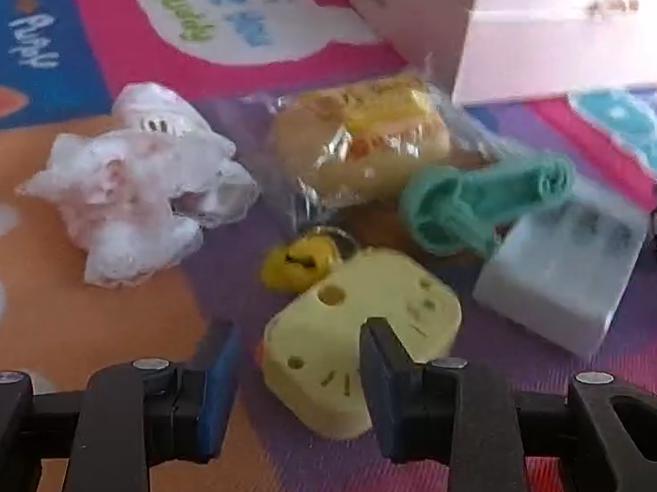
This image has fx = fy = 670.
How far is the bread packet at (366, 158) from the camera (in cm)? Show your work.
True span ≈ 4.7 cm
Edges: (340, 83), (381, 202)
Apparent span = √((381 - 340)² + (202 - 83)²) = 126 px
Distance from the camera = focal length × true span / apparent span = 670 × 4.7 / 126 = 25.0 cm
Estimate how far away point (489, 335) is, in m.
0.215
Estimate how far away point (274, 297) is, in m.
0.220
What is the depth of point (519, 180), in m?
0.239
